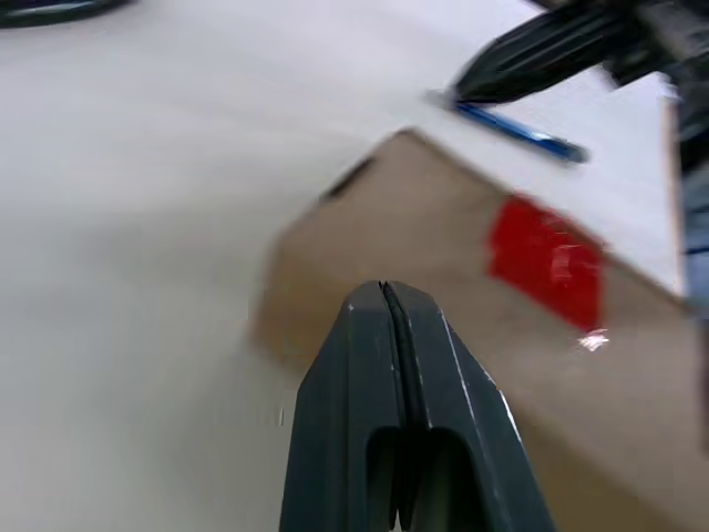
deeper of the point at <491, 273> and the cutter at <522, 132>: The cutter at <522, 132>.
closer to viewer the point at <561, 136> vs the point at <374, 381>: The point at <374, 381>.
straight-line distance the point at <561, 136> to the cutter at <522, 132>: 5 centimetres.
